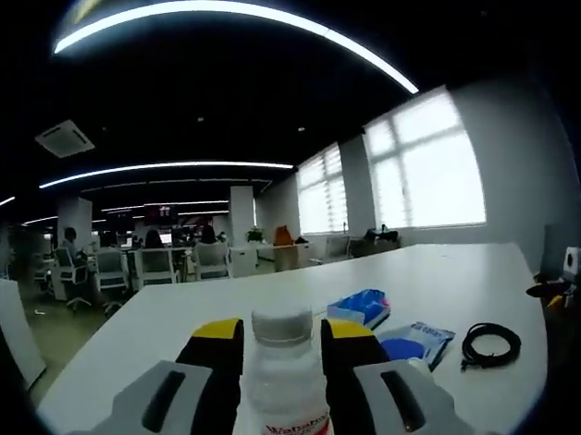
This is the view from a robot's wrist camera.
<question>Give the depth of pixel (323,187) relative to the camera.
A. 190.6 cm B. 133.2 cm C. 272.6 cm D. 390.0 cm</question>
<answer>D</answer>
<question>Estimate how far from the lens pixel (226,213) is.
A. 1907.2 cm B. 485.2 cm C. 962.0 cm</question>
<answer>B</answer>
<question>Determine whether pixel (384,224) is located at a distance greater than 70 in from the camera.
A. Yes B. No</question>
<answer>A</answer>
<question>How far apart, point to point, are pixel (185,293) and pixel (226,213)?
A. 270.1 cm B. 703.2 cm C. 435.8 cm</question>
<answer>C</answer>
